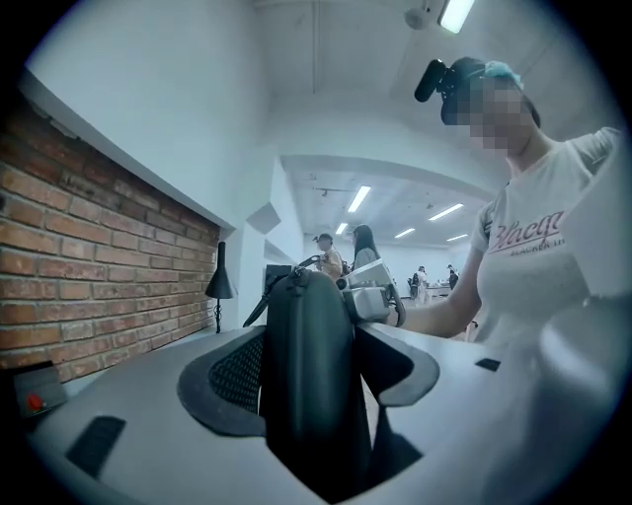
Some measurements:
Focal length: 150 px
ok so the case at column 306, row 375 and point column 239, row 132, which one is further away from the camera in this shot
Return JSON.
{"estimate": "point column 239, row 132"}
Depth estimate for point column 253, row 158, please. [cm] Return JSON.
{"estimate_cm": 104.9}
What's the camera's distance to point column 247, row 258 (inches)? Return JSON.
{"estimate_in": 40.1}
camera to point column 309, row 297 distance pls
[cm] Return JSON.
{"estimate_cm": 9.9}
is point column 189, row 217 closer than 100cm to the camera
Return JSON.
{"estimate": true}
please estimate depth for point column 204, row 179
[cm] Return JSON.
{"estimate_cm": 59.5}
